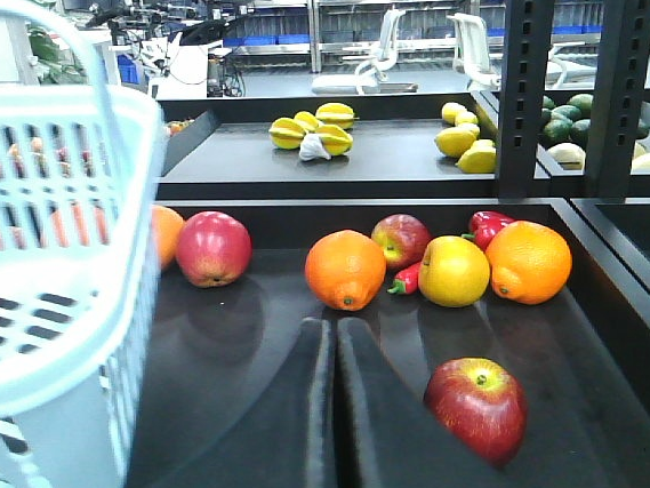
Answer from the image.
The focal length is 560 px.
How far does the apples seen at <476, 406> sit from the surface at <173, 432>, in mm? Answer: Straight line: 263 millimeters.
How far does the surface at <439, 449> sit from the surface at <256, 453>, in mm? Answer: Straight line: 23 millimeters.
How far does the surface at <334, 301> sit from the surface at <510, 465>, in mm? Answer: Straight line: 264 millimeters.
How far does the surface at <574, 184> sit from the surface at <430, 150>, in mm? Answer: Straight line: 445 millimeters.
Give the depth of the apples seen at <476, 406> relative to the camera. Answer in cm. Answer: I'd say 41.4 centimeters.
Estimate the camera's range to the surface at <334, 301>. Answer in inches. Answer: The camera is 25.7 inches from the surface at <334, 301>.
